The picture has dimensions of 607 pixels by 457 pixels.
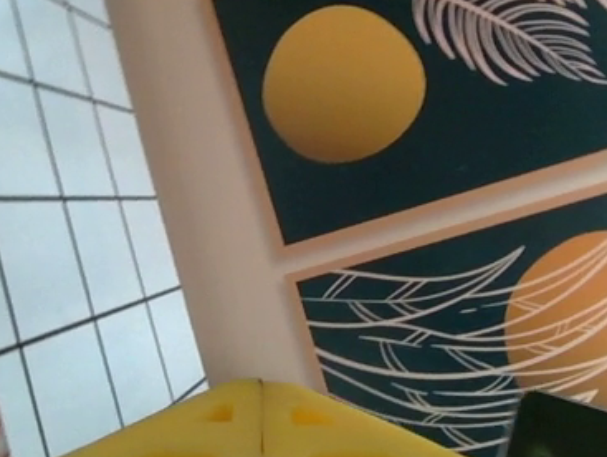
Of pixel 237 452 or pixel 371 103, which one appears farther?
pixel 371 103

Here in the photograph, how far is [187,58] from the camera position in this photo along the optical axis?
0.758m

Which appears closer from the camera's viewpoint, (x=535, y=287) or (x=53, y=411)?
(x=53, y=411)

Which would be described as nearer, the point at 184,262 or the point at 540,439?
the point at 540,439

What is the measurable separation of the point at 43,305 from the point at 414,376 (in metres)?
0.417

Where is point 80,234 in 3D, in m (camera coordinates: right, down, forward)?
(-0.185, 0.005, 0.531)

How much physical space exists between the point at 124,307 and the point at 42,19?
270 mm

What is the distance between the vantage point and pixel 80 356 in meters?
0.486

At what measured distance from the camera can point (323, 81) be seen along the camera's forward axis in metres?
0.733

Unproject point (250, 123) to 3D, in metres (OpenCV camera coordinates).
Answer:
(-0.062, -0.122, 0.749)

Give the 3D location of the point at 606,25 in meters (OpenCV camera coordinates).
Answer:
(0.308, -0.207, 0.673)

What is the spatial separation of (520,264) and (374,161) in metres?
0.184

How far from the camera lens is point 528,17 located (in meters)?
0.688

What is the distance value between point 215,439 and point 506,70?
68.5cm

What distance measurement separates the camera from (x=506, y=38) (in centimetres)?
69.3

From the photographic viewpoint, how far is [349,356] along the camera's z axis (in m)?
0.738

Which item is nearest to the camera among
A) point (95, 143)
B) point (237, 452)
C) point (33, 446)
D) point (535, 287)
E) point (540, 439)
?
point (237, 452)

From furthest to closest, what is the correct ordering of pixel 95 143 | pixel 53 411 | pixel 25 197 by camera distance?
pixel 95 143, pixel 25 197, pixel 53 411

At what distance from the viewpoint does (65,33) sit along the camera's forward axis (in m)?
0.602

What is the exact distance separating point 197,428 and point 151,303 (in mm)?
569

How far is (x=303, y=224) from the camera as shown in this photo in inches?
29.22

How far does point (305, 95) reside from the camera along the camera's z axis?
2.417 feet

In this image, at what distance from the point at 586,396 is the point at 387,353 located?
20.0cm
